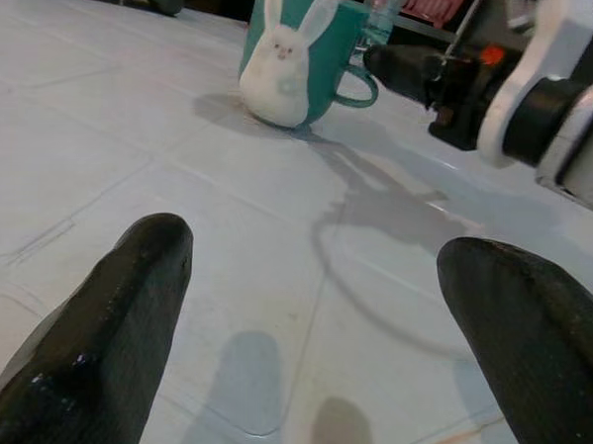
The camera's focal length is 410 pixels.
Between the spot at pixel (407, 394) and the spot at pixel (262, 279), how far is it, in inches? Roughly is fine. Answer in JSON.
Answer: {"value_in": 3}
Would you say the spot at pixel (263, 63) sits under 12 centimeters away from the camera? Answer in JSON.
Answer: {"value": false}
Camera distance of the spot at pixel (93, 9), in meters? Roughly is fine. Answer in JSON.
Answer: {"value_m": 0.49}
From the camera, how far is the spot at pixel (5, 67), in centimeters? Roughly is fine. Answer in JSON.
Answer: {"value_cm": 27}
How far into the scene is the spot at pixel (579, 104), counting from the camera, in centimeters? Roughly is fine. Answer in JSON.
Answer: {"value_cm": 19}
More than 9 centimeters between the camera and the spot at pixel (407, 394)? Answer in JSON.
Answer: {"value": true}
